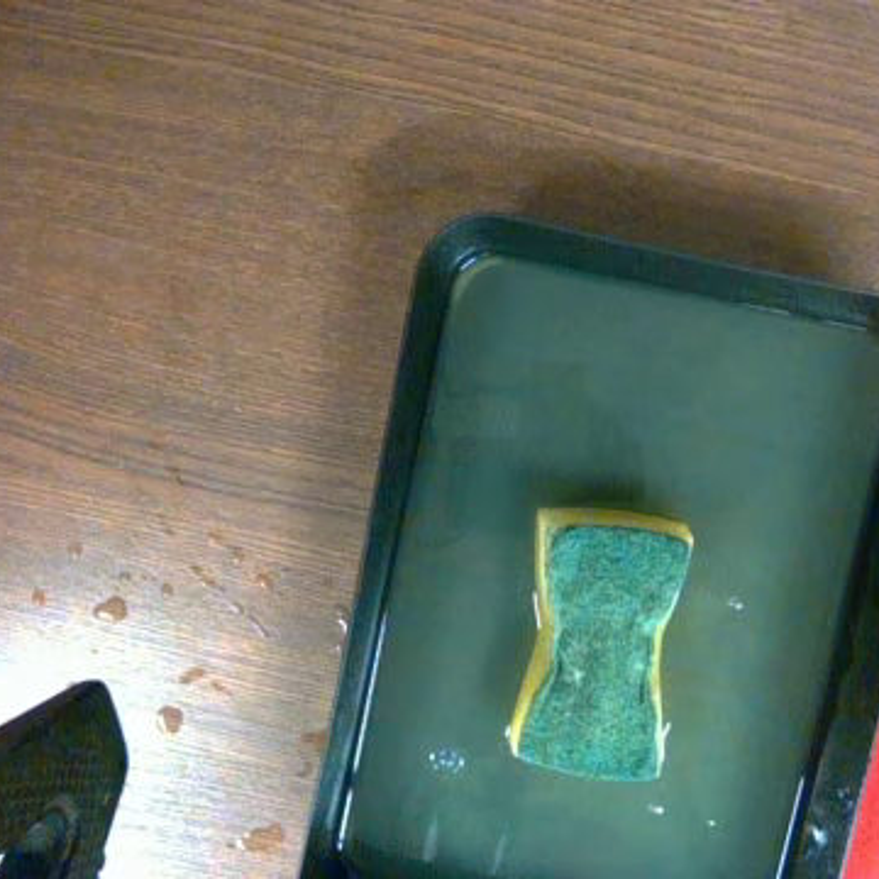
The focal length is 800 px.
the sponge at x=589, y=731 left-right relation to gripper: Right.
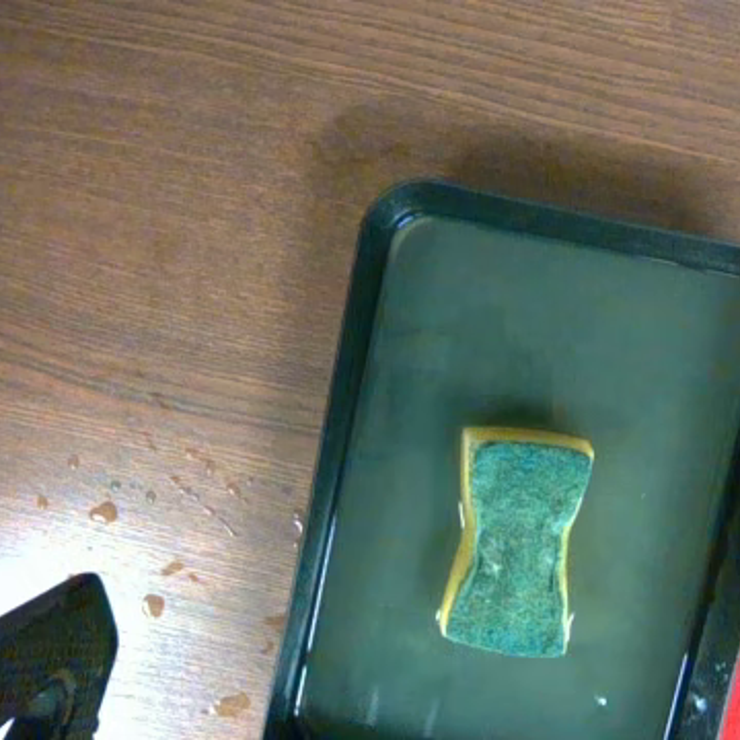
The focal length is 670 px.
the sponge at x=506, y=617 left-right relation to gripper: Right.
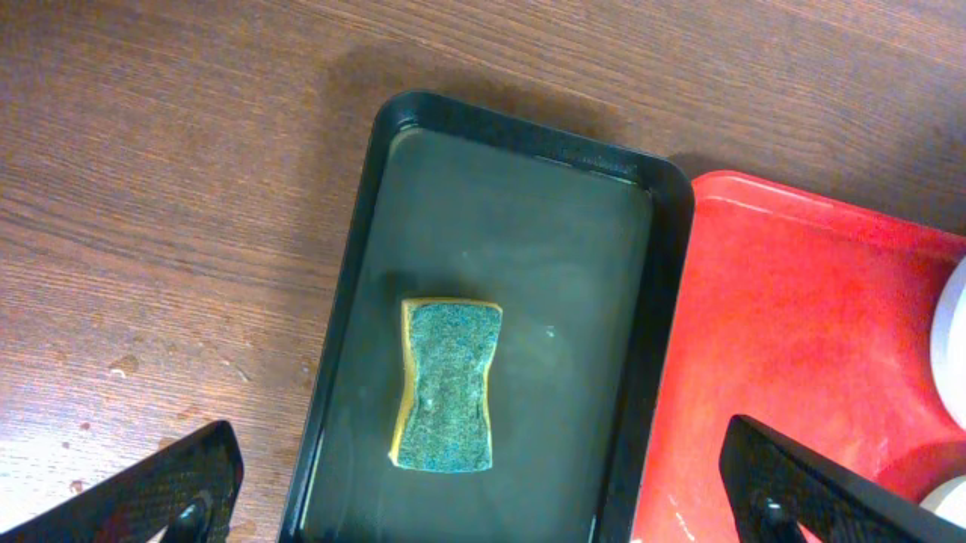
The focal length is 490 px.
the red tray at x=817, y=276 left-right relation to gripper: Right.
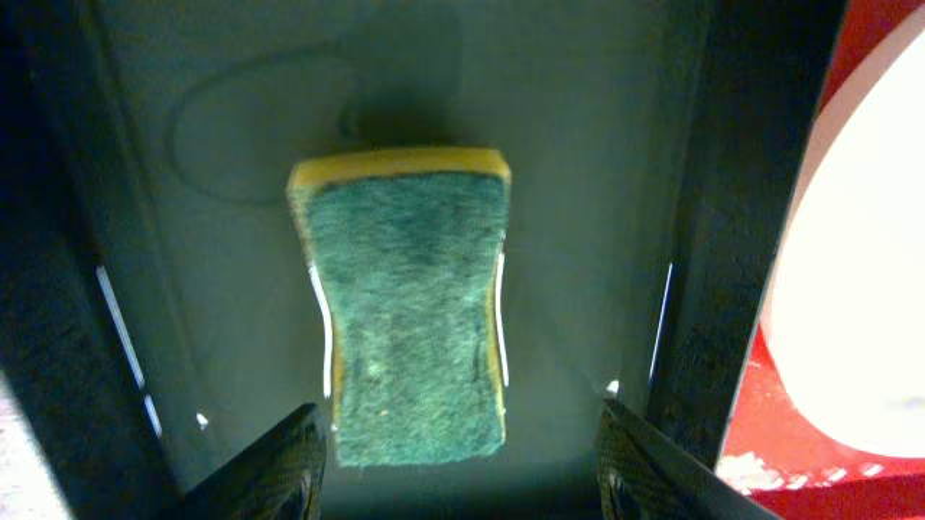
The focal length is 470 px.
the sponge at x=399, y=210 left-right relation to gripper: Left.
